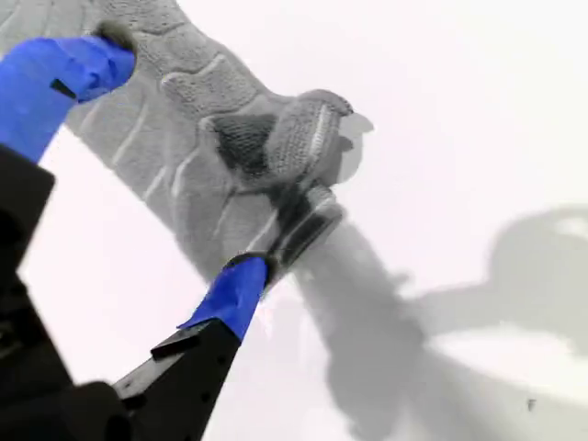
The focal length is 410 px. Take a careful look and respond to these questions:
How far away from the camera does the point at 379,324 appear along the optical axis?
0.21 metres

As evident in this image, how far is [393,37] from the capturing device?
0.593 feet

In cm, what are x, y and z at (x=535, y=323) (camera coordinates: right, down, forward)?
(10.3, 4.5, 18.0)

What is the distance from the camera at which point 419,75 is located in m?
0.18

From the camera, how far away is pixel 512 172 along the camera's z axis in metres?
0.18

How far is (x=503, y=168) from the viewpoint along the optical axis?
6.96 inches

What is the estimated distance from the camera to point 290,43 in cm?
20.1

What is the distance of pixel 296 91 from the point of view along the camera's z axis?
0.676 ft

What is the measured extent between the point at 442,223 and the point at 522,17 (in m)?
0.09

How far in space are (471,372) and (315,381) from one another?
0.259 ft

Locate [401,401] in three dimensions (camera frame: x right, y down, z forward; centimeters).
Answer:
(5.1, 8.8, 20.3)

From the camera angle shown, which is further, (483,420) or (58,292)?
(58,292)

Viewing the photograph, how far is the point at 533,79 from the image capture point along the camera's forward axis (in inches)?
6.44

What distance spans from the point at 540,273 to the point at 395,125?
0.295 feet

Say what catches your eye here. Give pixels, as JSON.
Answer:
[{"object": "towel", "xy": [157, 102]}]

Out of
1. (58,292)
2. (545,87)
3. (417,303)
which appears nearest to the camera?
(545,87)

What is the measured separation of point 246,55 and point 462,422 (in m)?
0.20

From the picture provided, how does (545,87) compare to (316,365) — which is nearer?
(545,87)
